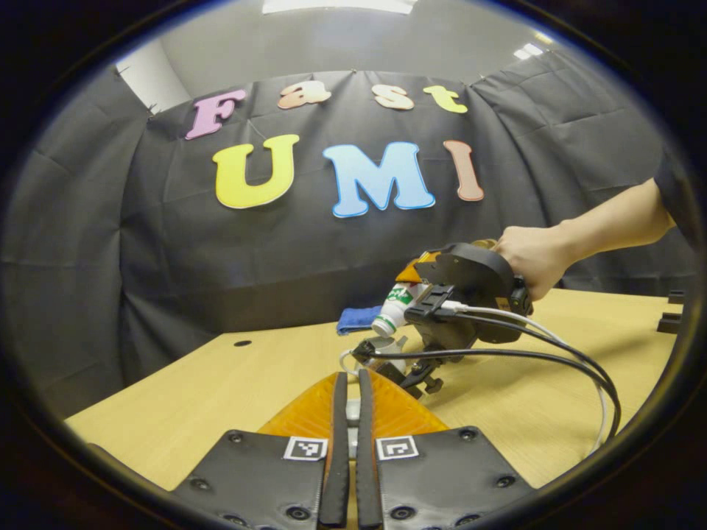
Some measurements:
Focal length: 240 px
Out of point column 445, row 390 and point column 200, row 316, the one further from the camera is point column 200, row 316.
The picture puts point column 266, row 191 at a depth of 749 mm.
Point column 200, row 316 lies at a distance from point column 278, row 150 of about 775 mm.
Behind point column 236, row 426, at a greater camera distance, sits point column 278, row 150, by 544 mm.
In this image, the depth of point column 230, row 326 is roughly 769 mm.
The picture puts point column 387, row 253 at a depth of 788 mm.
